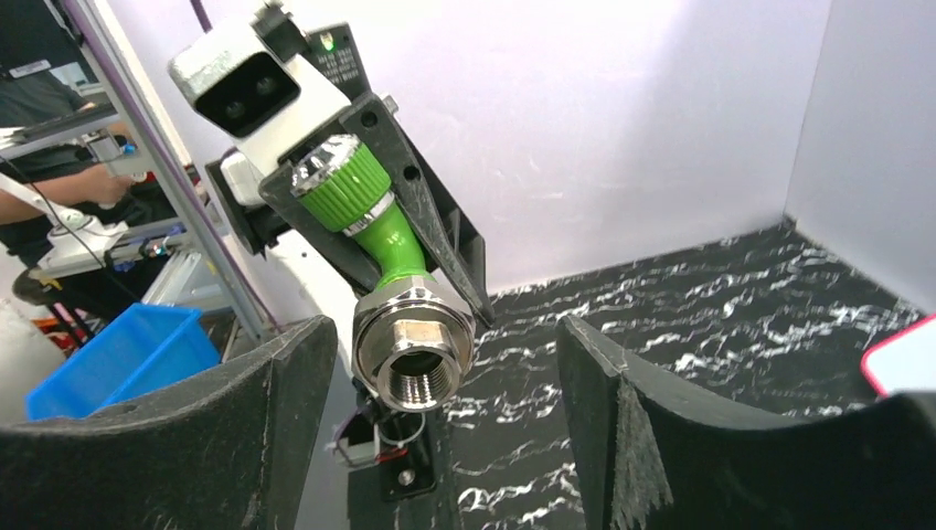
Question: Answer farther or closer: relative to the camera, which way must the blue bin at (92,378) move to reach the metal fitting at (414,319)?
Answer: closer

Question: From what you can see, is the metal fitting too wide to fit between fingers opened to 2 in?
Answer: no

Question: Which way, left or right, should the metal fitting be dragged across the image to reach the blue bin at (92,378)?
Answer: left

